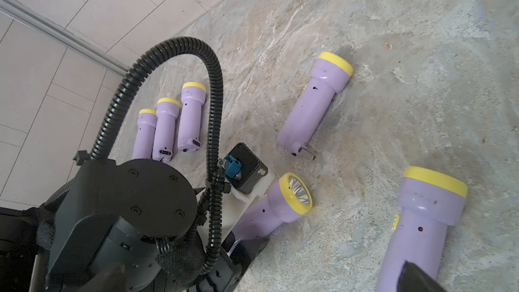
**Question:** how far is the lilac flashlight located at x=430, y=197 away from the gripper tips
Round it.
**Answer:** 18 centimetres

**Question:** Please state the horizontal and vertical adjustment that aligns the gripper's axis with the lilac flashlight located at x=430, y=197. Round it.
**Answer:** right: 13 centimetres / down: 6 centimetres

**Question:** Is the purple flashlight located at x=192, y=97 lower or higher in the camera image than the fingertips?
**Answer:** higher

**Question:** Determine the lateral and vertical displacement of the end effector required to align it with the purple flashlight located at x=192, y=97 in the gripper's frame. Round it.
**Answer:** left: 13 centimetres / down: 11 centimetres

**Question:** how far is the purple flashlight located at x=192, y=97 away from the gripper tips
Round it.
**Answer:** 45 centimetres

